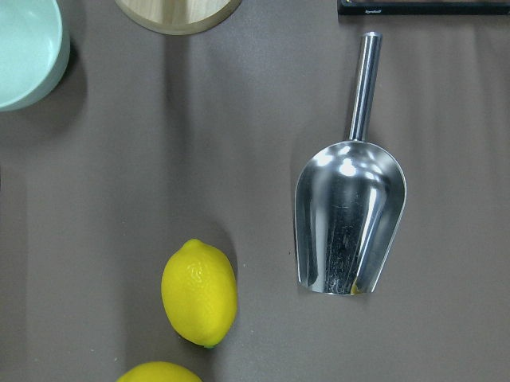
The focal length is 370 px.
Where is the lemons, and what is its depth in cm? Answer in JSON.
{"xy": [199, 294], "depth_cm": 29.9}
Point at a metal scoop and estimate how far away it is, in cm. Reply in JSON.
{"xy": [351, 224], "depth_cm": 33.3}
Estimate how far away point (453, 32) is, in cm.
36.9
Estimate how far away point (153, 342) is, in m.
0.356
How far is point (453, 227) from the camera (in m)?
0.360
